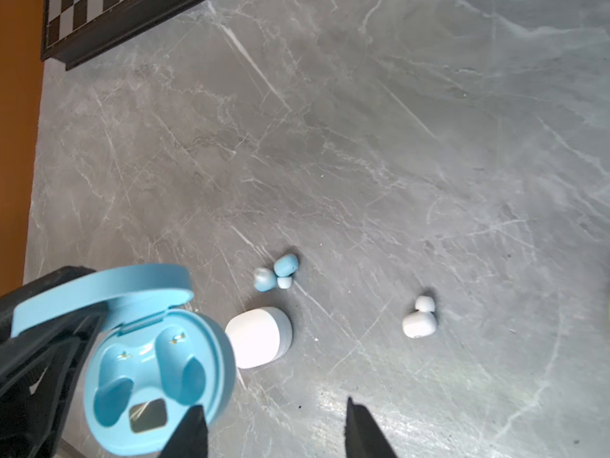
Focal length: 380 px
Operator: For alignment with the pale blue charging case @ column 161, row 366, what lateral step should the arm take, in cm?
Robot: left 4.1 cm
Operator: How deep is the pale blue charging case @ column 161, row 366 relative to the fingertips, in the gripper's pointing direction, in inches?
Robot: 1.3 in
